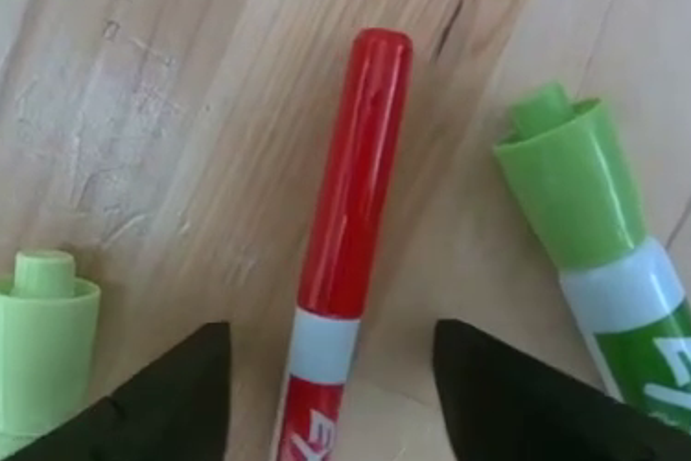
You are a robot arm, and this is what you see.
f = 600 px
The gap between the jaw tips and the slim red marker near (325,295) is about 1.7 cm.
